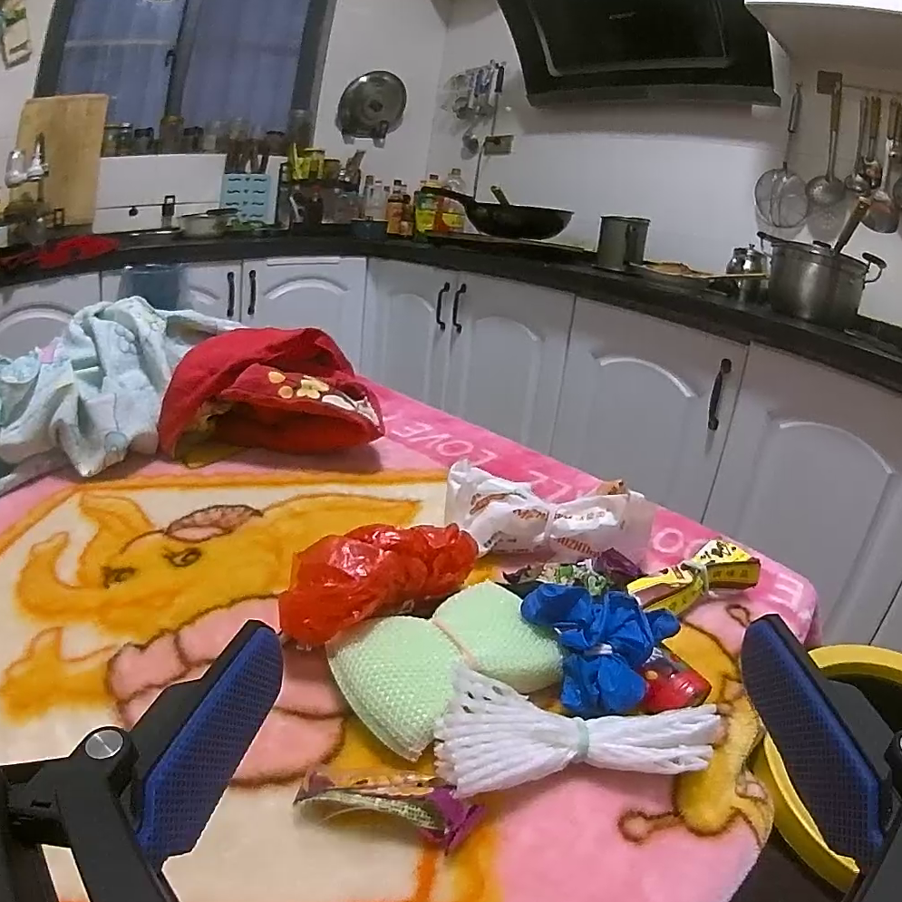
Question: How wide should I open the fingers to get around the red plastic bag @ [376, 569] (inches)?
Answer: 1.9

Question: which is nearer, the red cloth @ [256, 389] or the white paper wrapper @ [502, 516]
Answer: white paper wrapper

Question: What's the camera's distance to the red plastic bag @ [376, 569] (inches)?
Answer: 11.1

